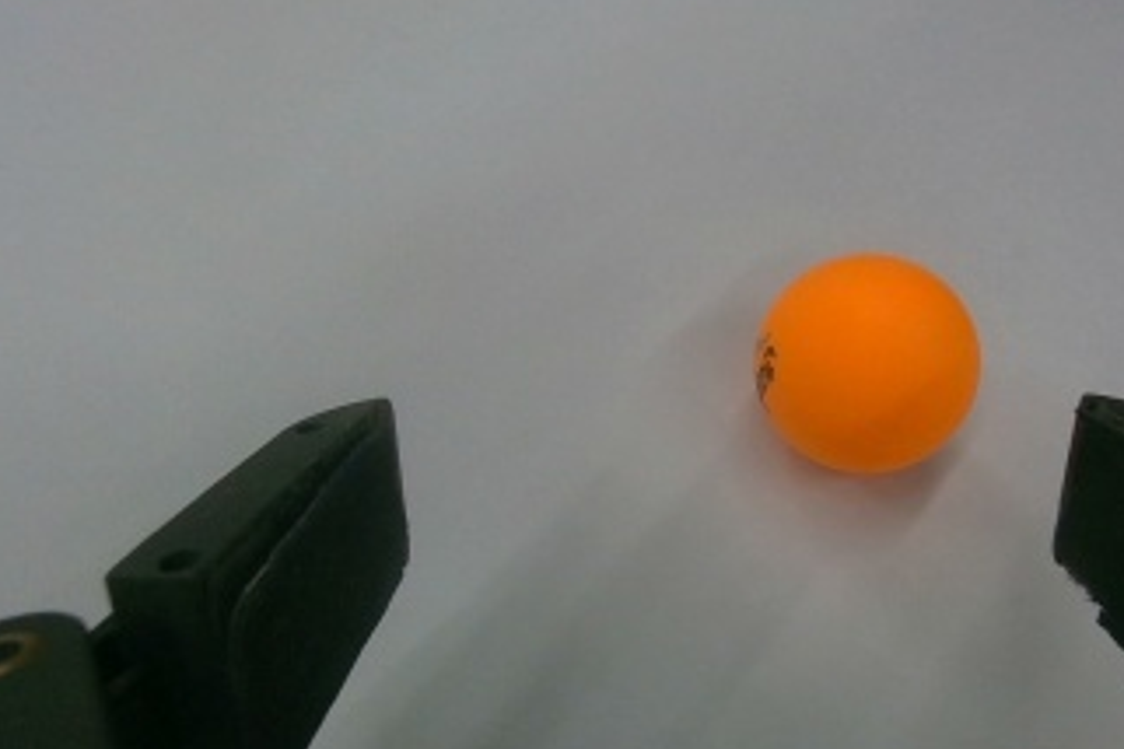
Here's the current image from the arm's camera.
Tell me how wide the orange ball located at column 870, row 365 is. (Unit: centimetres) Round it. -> Approximately 4 cm
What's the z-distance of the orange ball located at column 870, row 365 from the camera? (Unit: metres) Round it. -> Approximately 0.12 m
